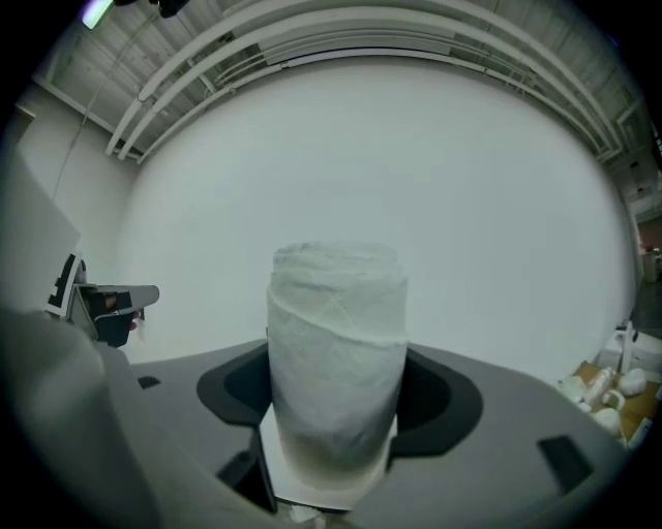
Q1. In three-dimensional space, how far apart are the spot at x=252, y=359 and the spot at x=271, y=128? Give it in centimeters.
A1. 83.2

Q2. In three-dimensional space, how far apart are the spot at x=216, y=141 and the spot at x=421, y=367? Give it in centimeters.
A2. 113.2

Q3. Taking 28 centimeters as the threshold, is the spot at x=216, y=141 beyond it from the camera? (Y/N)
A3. Y

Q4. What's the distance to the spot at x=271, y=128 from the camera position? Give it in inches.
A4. 21.1

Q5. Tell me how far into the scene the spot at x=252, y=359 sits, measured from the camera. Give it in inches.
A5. 2.7

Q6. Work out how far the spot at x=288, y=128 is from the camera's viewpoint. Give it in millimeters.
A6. 518

